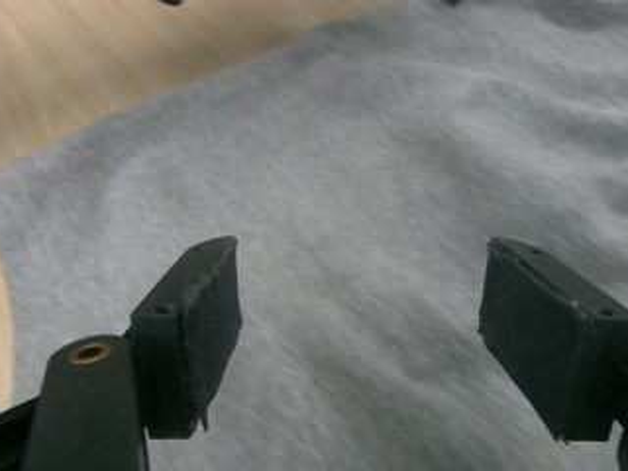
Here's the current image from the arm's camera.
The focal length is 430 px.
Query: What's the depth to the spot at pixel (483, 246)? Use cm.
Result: 15 centimetres
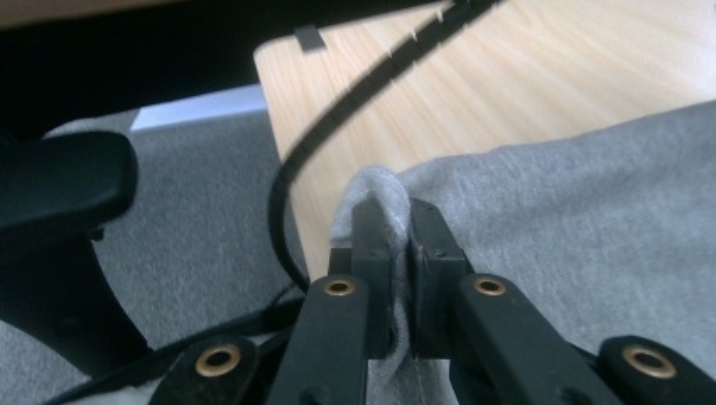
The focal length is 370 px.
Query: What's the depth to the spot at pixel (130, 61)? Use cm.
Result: 106 centimetres
